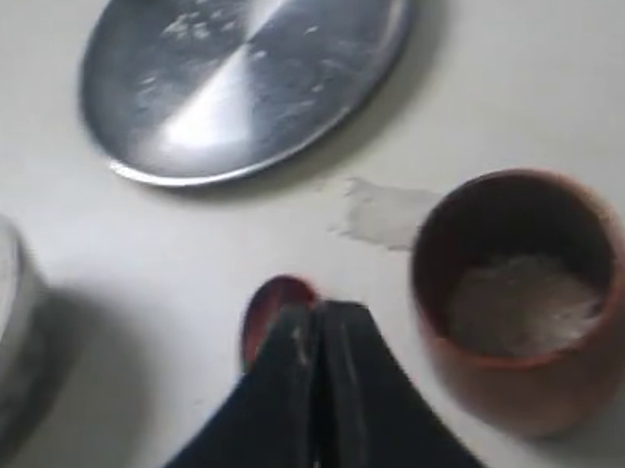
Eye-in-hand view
If you measured from the camera, would point (70, 24) or point (423, 237) be closer?
[A] point (70, 24)
[B] point (423, 237)

[B] point (423, 237)

Work out how far point (325, 198) is from the camera's viewpoint.
[A] 18.0 centimetres
[B] 25.7 centimetres
[C] 36.8 centimetres

[C] 36.8 centimetres

In terms of distance from the camera, does point (298, 24) exceed point (554, 290)?
[A] No
[B] Yes

[B] Yes

Is point (206, 434) further back in the scene than point (18, 408)?
[A] No
[B] Yes

[A] No

